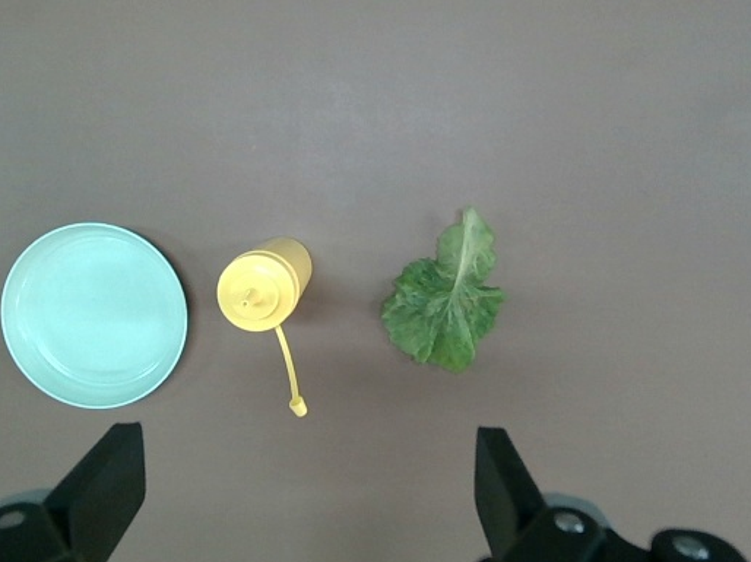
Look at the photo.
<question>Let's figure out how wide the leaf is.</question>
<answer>139 mm.</answer>
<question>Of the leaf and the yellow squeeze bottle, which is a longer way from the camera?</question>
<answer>The leaf.</answer>
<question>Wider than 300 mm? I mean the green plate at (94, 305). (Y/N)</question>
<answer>N.</answer>
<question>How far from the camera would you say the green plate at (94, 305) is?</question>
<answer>606 mm.</answer>
